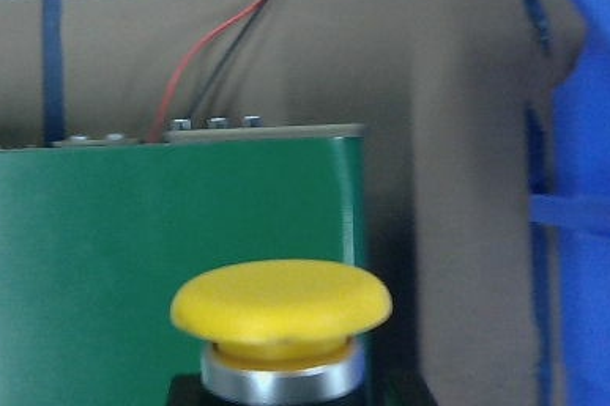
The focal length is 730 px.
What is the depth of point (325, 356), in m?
0.140
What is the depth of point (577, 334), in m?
0.341
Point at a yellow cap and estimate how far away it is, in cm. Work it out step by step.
Pixel: (275, 312)
Edges: (171, 313), (388, 313)
Span in pixels = 388 - 171 = 217 px
True span ≈ 4.4 cm
Distance = focal length × true span / span in pixels = 730 × 4.4 / 217 = 14.8 cm
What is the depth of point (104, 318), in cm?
28.8
